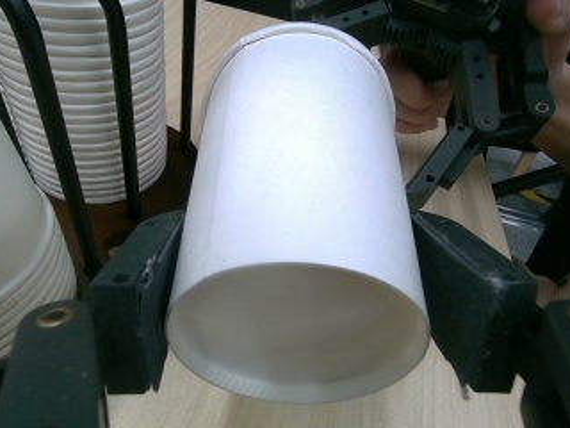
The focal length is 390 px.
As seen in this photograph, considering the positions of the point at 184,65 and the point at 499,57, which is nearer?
the point at 499,57

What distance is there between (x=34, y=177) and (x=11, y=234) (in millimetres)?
102

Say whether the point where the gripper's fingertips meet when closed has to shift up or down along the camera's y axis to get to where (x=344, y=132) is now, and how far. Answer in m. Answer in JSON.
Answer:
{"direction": "up", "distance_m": 0.025}

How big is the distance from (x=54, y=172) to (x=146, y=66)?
0.070m

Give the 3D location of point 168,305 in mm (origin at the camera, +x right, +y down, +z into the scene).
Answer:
(-22, 17, 71)

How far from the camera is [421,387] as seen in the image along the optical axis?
0.178 metres

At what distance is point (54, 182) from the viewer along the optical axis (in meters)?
0.188

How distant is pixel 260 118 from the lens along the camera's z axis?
84 millimetres

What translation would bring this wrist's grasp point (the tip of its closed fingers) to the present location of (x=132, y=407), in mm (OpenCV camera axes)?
(-62, 69, 34)

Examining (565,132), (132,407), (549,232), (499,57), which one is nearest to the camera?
(132,407)

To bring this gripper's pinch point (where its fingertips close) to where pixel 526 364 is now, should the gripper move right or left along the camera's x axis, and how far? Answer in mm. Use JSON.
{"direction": "right", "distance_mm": 38}

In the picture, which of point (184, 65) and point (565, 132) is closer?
point (184, 65)

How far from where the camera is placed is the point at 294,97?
87mm

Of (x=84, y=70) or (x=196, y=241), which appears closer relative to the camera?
(x=196, y=241)

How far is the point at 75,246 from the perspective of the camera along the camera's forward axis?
0.177m

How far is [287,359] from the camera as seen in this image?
8.2 cm

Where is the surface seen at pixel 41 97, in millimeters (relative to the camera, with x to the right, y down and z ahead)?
(-72, -35, 109)

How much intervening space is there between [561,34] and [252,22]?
34.5 cm

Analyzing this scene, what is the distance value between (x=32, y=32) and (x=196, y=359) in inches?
3.76

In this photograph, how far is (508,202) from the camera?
1.318m

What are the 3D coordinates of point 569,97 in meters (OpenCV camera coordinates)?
(0.176, -0.073, 0.251)

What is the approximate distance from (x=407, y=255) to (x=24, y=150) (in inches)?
7.60

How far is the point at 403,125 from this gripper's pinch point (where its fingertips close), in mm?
170

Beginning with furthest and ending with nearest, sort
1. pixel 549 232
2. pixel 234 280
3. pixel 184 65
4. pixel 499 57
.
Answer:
pixel 549 232, pixel 184 65, pixel 499 57, pixel 234 280

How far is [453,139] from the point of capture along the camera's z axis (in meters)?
0.162

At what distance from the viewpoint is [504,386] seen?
72mm

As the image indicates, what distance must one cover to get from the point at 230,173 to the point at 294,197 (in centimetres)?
1.6
